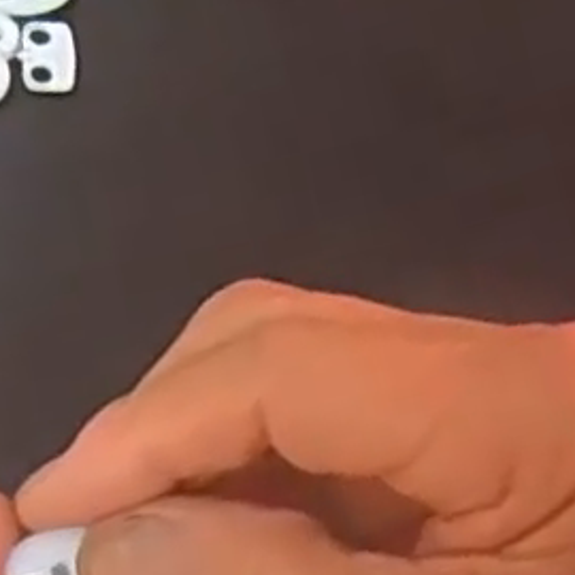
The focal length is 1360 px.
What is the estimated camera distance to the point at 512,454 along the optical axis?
7.30 inches

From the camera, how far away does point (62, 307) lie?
0.311 metres

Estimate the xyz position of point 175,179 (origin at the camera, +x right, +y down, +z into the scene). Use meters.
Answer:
(-0.026, -0.025, 0.319)

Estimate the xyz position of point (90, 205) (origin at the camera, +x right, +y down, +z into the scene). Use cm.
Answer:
(-4.6, -1.9, 31.4)

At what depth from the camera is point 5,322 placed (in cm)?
30.8

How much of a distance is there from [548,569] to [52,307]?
0.157 metres

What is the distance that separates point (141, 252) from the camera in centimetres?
31.4

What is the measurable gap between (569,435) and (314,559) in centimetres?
3.9

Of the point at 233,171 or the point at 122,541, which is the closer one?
the point at 122,541

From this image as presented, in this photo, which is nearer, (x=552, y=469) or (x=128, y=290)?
(x=552, y=469)

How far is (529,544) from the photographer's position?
18.6cm

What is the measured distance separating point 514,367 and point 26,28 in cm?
17.5

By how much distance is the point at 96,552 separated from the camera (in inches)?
8.03

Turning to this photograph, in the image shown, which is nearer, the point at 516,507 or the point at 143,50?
the point at 516,507

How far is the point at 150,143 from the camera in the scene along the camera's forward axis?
319 millimetres

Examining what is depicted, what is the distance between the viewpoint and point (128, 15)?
32.4 cm

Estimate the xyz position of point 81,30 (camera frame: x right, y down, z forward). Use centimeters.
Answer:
(-4.9, -6.1, 32.1)

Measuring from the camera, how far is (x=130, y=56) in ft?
1.056

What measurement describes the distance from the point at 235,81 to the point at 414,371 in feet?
0.507

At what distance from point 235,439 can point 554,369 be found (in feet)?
0.148
